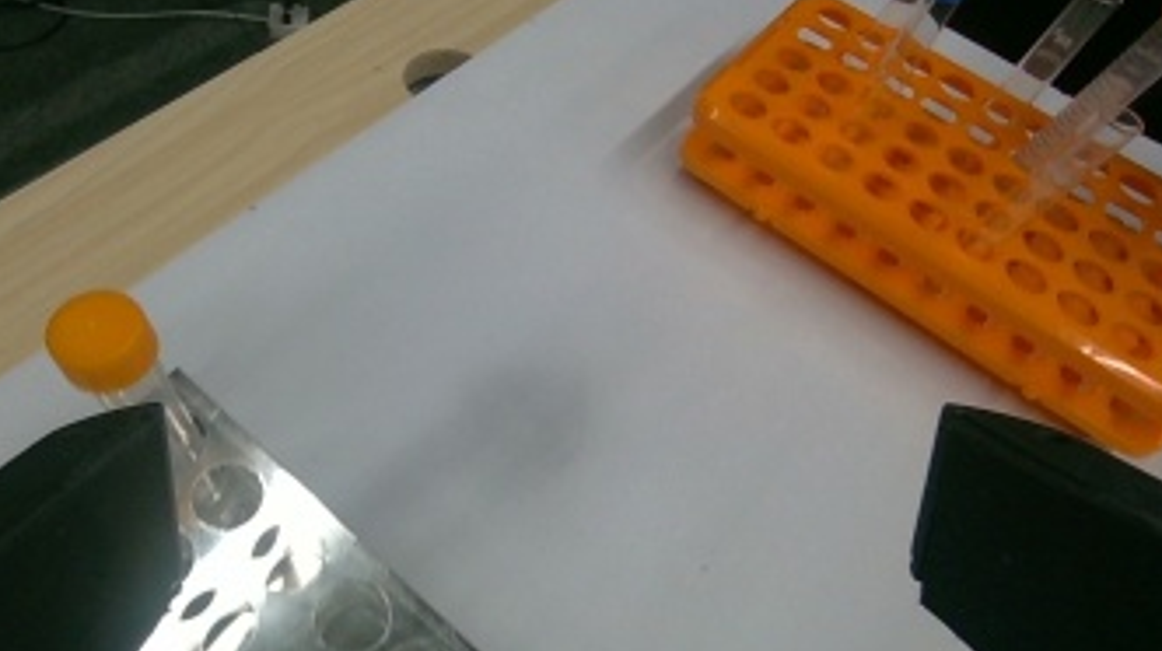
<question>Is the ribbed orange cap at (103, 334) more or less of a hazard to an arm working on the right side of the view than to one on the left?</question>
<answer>Less</answer>
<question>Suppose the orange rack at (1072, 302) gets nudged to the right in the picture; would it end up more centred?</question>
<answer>No</answer>
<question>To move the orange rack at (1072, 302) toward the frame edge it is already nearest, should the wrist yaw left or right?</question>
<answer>Left</answer>
